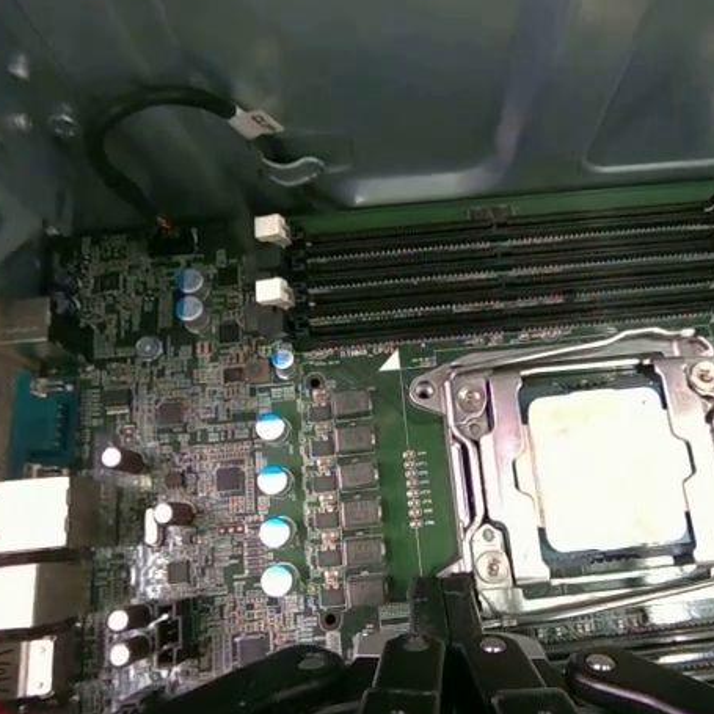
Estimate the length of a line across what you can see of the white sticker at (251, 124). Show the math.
Real span ≈ 1.1 cm
Endpoints: (233, 126), (276, 122)
Span in pixels = √((276 − 233)² + (126 − 122)²) = 43 px
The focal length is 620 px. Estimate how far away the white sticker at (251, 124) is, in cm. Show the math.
Distance = focal length × real span / span in pixels = 620 × 1.1 / 43 = 15.9 cm
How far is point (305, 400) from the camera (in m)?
0.185
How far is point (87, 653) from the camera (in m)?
0.165
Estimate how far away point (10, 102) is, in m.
0.135
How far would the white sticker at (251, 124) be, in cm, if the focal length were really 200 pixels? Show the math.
Distance = focal length × real span / span in pixels = 200 × 1.1 / 43 = 5.1 cm
